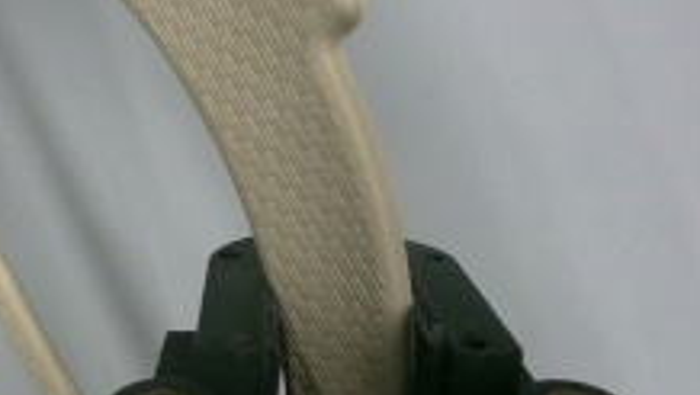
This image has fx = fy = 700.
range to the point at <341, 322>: 3 in.
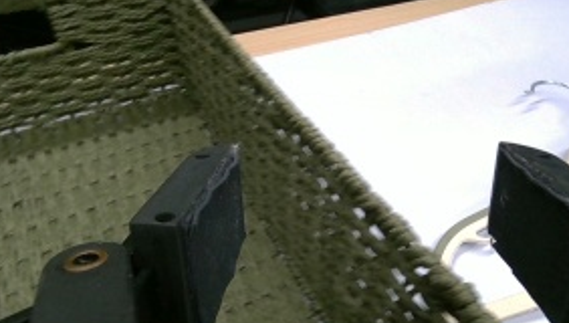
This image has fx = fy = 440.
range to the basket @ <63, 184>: 13 in.
